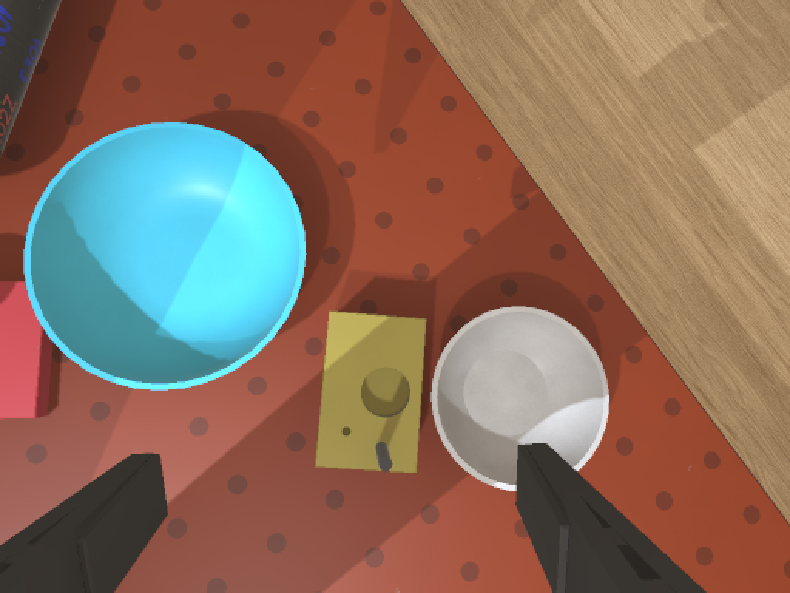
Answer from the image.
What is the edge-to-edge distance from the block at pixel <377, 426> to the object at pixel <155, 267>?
1.8cm.

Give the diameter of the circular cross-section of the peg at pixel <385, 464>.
0.6cm.

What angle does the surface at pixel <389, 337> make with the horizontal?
0°.

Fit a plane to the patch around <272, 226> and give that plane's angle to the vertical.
50°.

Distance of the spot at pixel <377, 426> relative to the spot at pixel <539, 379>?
10.5cm.

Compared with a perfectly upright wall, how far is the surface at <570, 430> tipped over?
35°.

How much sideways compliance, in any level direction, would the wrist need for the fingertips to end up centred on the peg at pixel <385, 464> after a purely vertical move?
2.7cm.

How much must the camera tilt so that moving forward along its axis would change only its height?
8°.

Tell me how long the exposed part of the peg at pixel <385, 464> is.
3.7cm.

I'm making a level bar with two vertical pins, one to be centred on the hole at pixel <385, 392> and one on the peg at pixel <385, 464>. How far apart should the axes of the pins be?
2.8cm.

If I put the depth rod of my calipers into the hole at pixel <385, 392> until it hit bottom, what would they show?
1.0cm.

